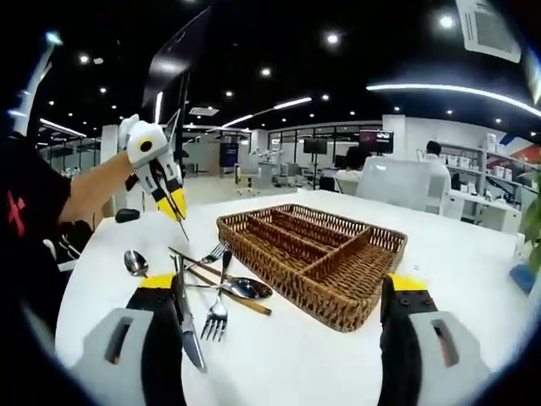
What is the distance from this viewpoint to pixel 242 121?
5.293 meters

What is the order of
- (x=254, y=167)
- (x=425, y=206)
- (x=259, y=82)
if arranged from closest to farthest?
(x=425, y=206), (x=259, y=82), (x=254, y=167)

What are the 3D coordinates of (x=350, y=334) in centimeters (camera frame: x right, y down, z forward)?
(8.6, 16.6, 15.7)

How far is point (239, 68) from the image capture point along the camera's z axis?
2842mm

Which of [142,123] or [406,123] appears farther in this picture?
[406,123]

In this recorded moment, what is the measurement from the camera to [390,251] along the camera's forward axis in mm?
325

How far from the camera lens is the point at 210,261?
30.1 centimetres

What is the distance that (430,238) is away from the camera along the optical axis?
0.397 meters

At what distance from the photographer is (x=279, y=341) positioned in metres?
0.156

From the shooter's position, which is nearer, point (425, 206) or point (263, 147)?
point (425, 206)

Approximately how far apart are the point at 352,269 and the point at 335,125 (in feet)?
18.914

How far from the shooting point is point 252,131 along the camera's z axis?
17.682 feet

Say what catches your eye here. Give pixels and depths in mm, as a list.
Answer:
- knife (188, 322): 158 mm
- fork (219, 317): 180 mm
- tray (373, 271): 266 mm

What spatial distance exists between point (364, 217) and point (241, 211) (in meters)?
0.448

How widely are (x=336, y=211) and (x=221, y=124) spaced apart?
552.7cm

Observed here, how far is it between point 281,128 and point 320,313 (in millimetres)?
5816

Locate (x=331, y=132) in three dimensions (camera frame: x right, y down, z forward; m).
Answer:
(1.673, -2.061, 5.305)

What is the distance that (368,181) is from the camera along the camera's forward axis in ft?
3.305
